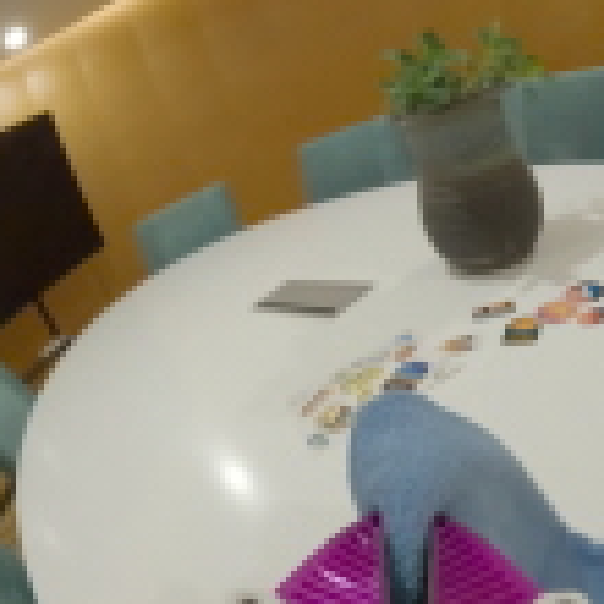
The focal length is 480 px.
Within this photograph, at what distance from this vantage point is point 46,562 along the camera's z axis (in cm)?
57.4

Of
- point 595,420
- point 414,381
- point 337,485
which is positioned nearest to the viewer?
point 595,420

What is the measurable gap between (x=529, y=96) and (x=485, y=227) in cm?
103.9

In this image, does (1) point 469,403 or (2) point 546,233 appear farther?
(2) point 546,233

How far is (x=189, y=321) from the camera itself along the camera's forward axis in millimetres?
1241

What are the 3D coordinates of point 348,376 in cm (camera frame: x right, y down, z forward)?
(6.2, 10.1, 65.2)

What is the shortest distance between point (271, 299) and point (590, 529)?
85.7 centimetres

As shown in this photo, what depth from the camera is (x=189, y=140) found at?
3.482 m

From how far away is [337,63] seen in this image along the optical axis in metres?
2.957

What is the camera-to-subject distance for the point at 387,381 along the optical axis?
0.601 meters

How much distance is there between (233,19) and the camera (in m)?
3.027

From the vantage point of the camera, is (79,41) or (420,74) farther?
(79,41)

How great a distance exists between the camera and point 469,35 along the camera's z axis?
2.454m

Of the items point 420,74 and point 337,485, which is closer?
point 337,485

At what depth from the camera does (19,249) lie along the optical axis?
2.612 metres

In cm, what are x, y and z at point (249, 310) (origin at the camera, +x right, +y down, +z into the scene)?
(-12.0, 1.7, 108.8)

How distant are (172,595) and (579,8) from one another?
9.582ft

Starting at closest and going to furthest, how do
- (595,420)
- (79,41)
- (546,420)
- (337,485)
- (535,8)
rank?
(595,420) < (546,420) < (337,485) < (535,8) < (79,41)

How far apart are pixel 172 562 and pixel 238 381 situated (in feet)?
1.192

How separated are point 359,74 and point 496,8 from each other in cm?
100.7

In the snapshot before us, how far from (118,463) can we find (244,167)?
305.6cm

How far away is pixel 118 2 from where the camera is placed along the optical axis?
120.16 inches

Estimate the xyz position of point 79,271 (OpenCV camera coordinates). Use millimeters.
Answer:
(-1959, -282, 3847)
